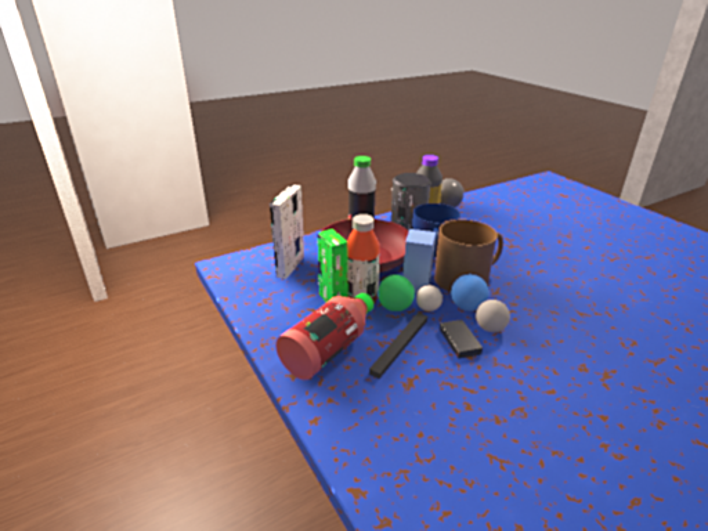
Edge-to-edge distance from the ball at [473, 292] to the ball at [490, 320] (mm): 7
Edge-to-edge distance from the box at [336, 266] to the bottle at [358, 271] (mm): 7
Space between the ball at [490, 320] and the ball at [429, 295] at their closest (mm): 57
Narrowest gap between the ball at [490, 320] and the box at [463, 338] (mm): 18
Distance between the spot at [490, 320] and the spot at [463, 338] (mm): 47
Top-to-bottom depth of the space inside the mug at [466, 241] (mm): 92
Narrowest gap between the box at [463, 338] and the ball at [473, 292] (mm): 26
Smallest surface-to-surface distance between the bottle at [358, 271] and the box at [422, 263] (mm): 44
